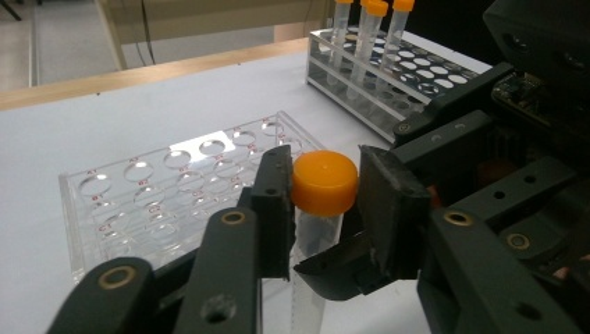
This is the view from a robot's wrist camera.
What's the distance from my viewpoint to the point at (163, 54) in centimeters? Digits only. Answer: 209.1
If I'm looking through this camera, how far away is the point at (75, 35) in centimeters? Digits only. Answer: 238.4
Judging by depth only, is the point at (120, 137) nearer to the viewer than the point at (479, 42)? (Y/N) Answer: Y
